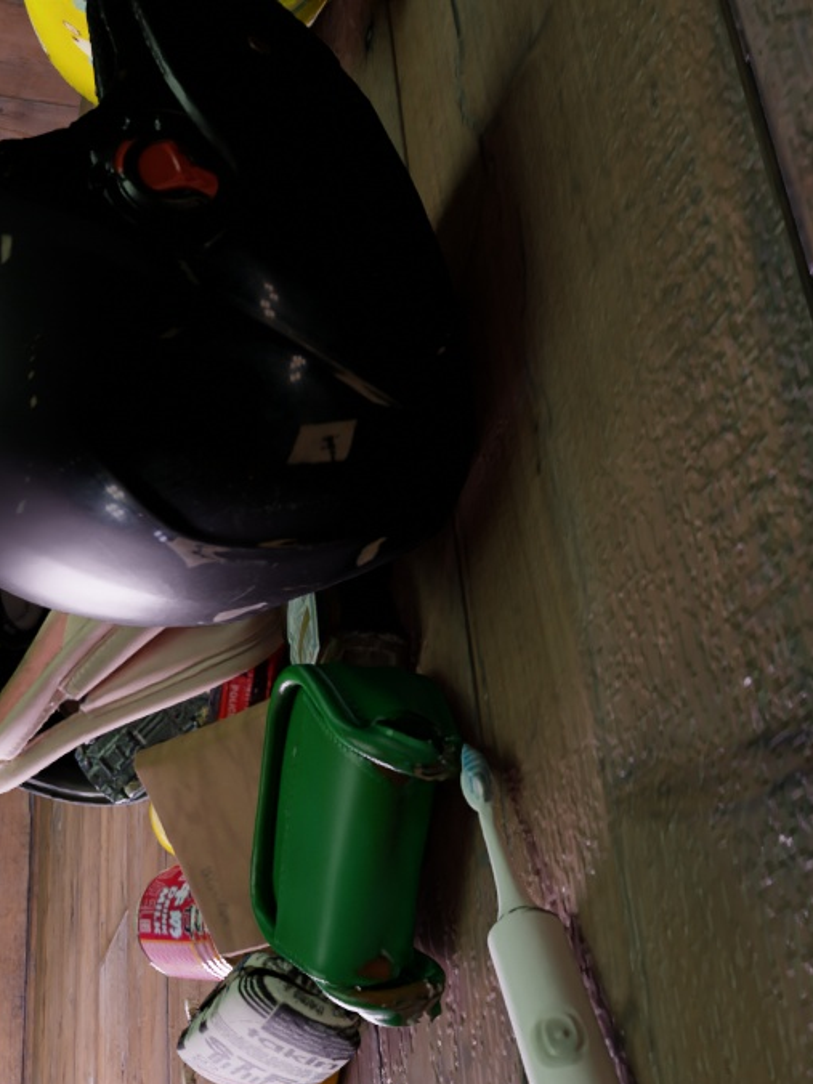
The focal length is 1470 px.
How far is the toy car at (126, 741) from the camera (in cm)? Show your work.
Edge pixels: (74, 758), (218, 691)
Physical size ~ 10.4 cm
Apparent size = sqrt((218 - 74)**2 + (758 - 691)**2) = 159 px
Distance from the camera = focal length * physical size / apparent size = 1470 * 10.4 / 159 = 96.2 cm
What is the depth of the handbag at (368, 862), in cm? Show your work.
Edge pixels: (395, 667), (368, 1021)
Physical size ~ 14.6 cm
Apparent size = sqrt((395 - 368)**2 + (1021 - 667)**2) = 355 px
Distance from the camera = focal length * physical size / apparent size = 1470 * 14.6 / 355 = 60.5 cm
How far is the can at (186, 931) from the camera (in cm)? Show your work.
Edge pixels: (159, 873), (215, 982)
Physical size ~ 6.9 cm
Apparent size = sqrt((215 - 159)**2 + (982 - 873)**2) = 123 px
Distance from the camera = focal length * physical size / apparent size = 1470 * 6.9 / 123 = 82.5 cm
